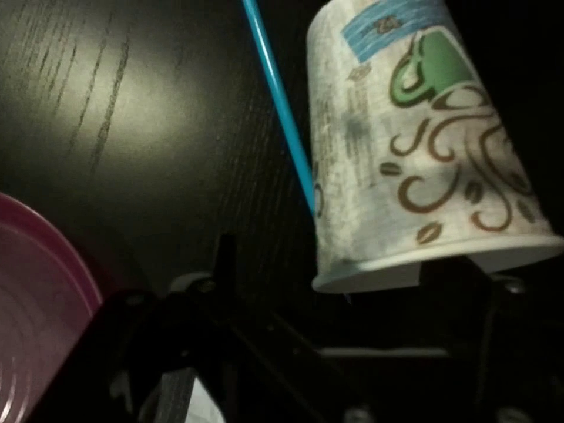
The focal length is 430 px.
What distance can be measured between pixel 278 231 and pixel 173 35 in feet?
0.394

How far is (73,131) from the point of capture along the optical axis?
0.219 m

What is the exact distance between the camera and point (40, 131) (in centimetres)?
21.8

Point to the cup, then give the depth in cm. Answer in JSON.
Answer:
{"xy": [399, 130], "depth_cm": 14.6}

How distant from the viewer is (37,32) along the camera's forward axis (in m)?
0.227

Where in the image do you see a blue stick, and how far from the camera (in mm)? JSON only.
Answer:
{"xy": [278, 94], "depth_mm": 223}

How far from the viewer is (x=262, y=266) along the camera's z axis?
0.212 metres

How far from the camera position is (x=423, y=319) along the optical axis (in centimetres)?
21.1

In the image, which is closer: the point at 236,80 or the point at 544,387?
the point at 544,387

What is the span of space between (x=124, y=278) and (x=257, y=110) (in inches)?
4.26

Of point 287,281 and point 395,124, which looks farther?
point 287,281

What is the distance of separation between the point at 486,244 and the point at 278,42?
0.505ft

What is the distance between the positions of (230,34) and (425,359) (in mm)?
193

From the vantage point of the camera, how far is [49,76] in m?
0.223

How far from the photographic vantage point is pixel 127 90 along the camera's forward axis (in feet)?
0.733

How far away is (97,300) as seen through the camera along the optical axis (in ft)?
0.600

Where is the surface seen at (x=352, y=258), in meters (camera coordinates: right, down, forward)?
(0.023, 0.015, 0.143)

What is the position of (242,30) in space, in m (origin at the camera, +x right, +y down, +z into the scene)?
(-0.021, -0.097, 0.231)
